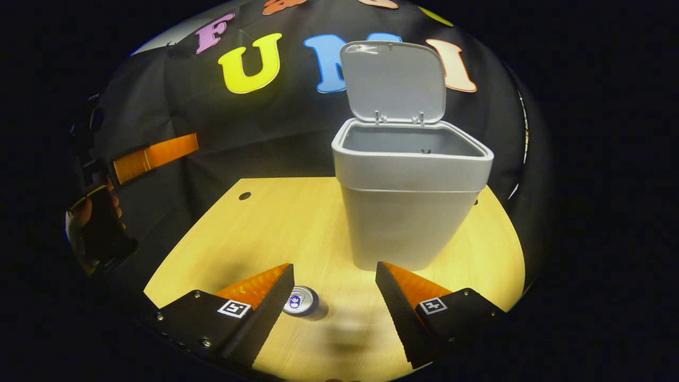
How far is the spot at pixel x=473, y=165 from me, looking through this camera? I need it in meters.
The depth is 0.127 m.
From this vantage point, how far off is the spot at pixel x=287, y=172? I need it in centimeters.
It's 72.6 cm away.
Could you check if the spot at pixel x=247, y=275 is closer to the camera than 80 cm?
yes
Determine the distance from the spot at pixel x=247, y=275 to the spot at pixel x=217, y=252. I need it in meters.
Best guess: 0.150 m.
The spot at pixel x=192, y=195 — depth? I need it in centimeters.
The camera is 76.2 cm from the spot at pixel x=192, y=195.
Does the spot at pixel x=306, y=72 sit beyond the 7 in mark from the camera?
yes
